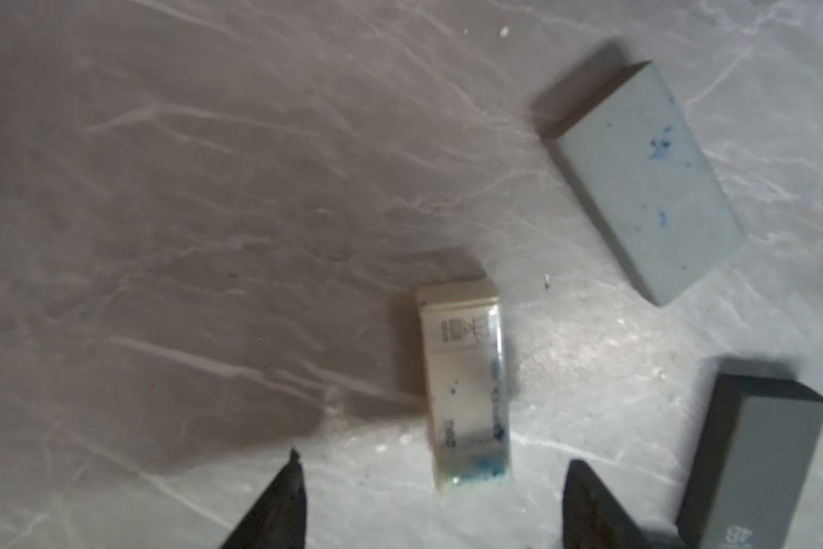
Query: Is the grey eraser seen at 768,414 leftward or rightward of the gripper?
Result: right
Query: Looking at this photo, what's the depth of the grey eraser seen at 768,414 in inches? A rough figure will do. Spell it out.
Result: four inches
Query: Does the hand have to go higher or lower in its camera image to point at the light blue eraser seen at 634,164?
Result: up
